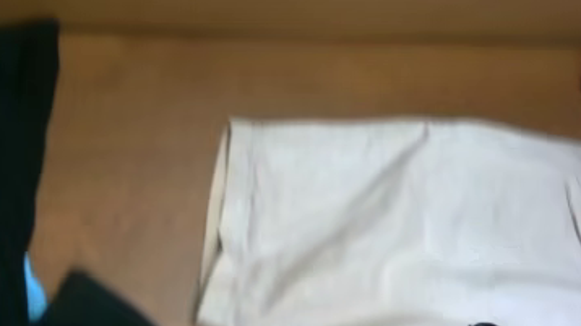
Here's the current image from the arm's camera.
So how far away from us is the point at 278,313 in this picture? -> The camera is 22.3 inches from the point at 278,313.
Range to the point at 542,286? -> Its depth is about 25.4 inches.
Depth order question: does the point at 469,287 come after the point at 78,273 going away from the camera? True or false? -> True.
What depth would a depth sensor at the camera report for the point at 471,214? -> Around 26.2 inches.
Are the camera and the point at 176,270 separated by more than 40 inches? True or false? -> False.
